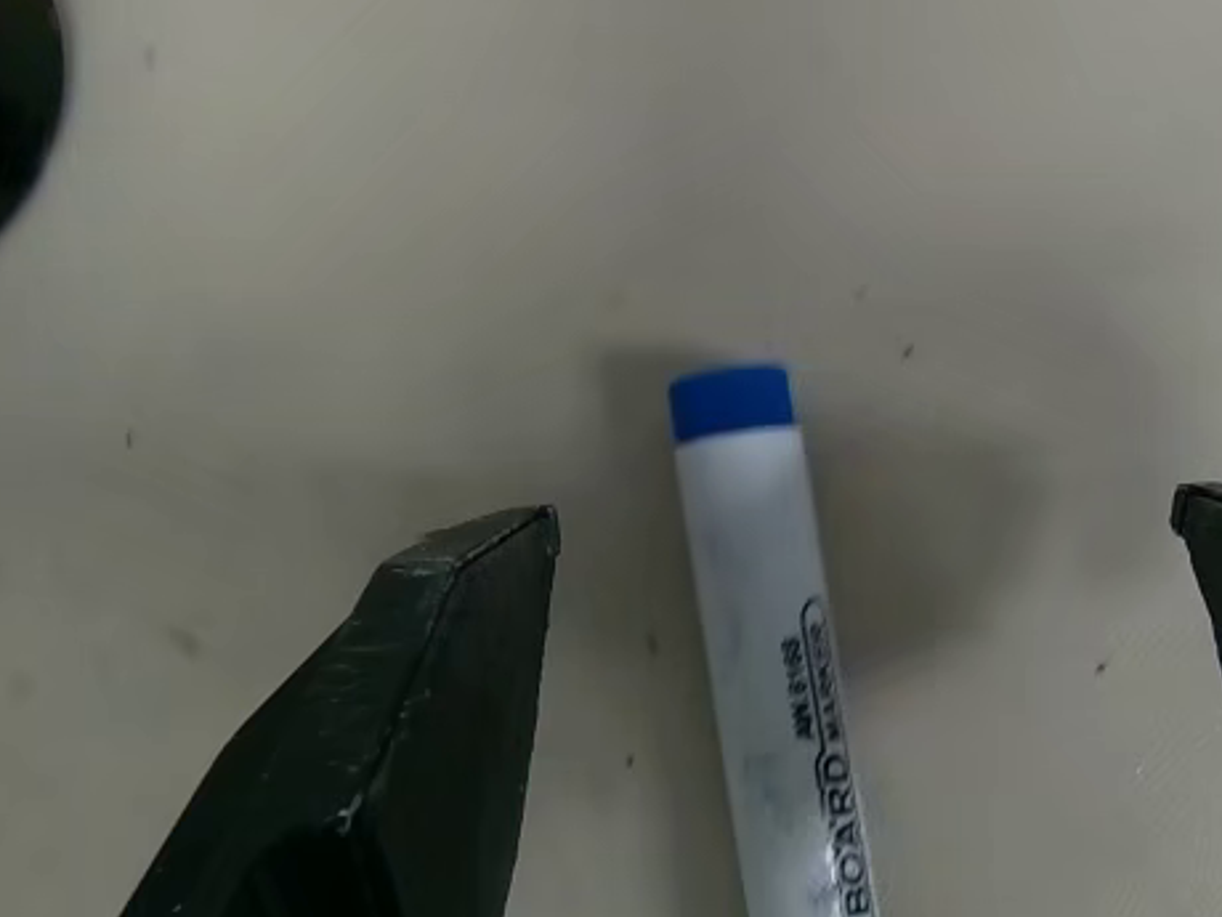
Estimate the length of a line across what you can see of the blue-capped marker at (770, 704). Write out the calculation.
Real span ≈ 1.3 cm
Endpoints: (714, 714), (837, 694)
Apparent span = √((837 - 714)² + (714 - 694)²) = 125 px
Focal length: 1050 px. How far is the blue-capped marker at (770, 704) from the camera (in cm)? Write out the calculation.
Depth = focal length × real span / apparent span = 1050 × 1.3 / 125 = 10.9 cm
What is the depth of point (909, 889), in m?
0.112
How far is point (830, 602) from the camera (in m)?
0.116
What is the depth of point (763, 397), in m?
0.105
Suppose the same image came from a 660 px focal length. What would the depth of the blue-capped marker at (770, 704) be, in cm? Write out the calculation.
Depth = focal length × real span / apparent span = 660 × 1.3 / 125 = 6.9 cm
